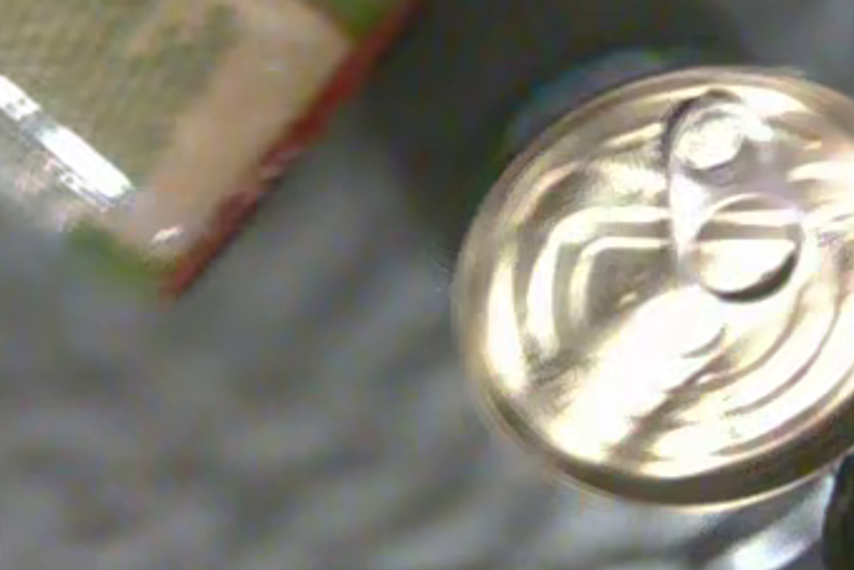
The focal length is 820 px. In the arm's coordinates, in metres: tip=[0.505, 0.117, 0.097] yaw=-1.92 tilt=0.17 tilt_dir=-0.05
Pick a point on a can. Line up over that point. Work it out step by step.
Can: at (701, 286)
Spot straight below the gripper: (431, 278)
Error right in the image ≈ 0.042 m
Error up in the image ≈ 0.013 m
Image right, in the arm's axes = (cos(yaw), sin(yaw)) = (cos(-1.92), sin(-1.92)) = (-0.342, -0.940)
Image up, in the arm's axes = (-sin(yaw), cos(yaw)) = (0.940, -0.342)
Move = error right × image right + error up × image up = 0.042 × (-0.342, -0.940) + 0.013 × (0.940, -0.342) = (-0.002, -0.044) m
Goal = tip + move = (0.505, 0.117) + (-0.002, -0.044) = (0.503, 0.073) m
Length of the move = √((-0.002)² + (-0.044)²) = 0.044 m
Lined up to begin with (within 0.02 m)? 0.044 ≥ 0.02, so no
